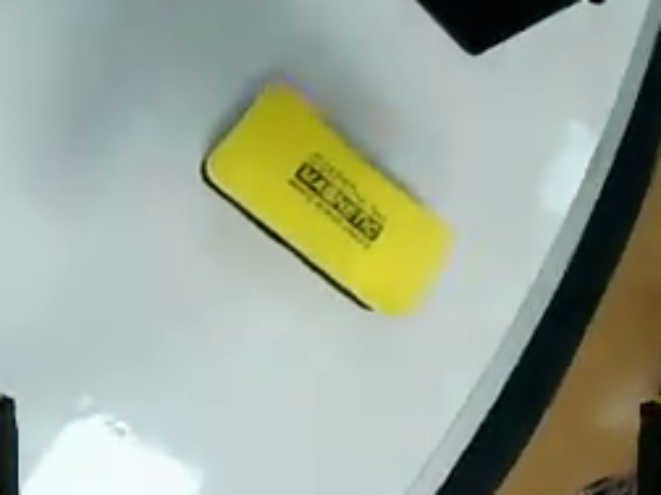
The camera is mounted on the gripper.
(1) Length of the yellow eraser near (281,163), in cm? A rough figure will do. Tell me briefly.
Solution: The length of the yellow eraser near (281,163) is about 11 cm.
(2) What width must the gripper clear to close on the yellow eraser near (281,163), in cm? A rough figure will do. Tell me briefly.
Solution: The span of the yellow eraser near (281,163) from edge to edge is 5 cm.
